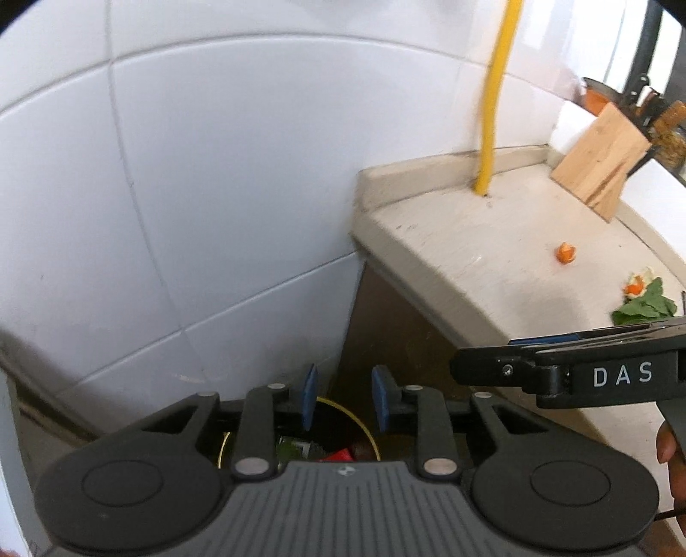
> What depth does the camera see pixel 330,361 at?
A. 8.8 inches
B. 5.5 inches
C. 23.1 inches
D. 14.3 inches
C. 23.1 inches
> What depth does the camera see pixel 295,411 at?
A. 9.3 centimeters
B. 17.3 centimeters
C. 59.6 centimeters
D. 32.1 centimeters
A. 9.3 centimeters
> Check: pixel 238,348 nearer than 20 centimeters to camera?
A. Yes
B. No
B. No
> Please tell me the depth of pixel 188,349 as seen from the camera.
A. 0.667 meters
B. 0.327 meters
B. 0.327 meters
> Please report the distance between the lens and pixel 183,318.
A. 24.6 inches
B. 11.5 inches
B. 11.5 inches
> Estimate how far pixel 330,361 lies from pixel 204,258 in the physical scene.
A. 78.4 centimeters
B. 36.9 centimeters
B. 36.9 centimeters
